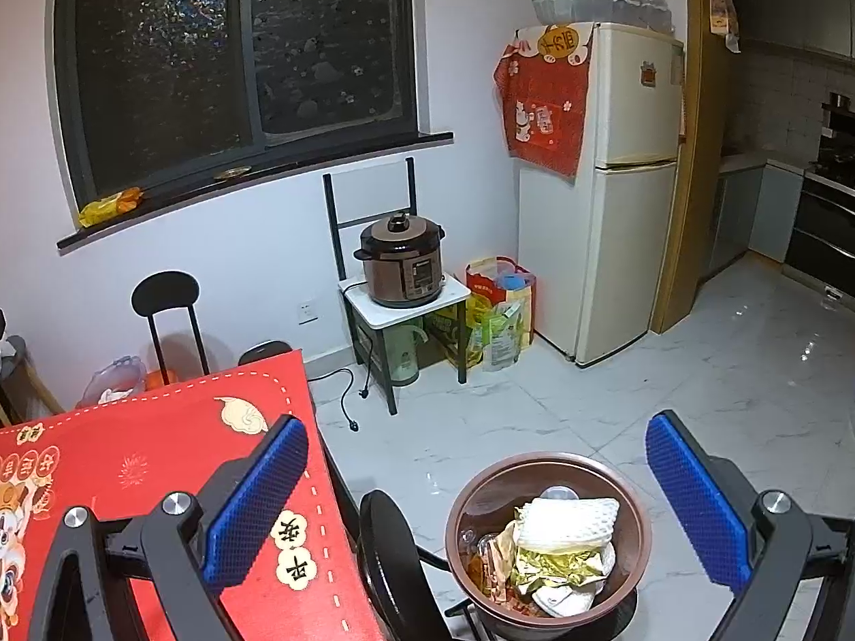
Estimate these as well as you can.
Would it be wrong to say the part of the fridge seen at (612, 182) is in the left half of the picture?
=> yes
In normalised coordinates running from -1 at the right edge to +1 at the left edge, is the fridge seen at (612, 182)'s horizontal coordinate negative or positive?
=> negative
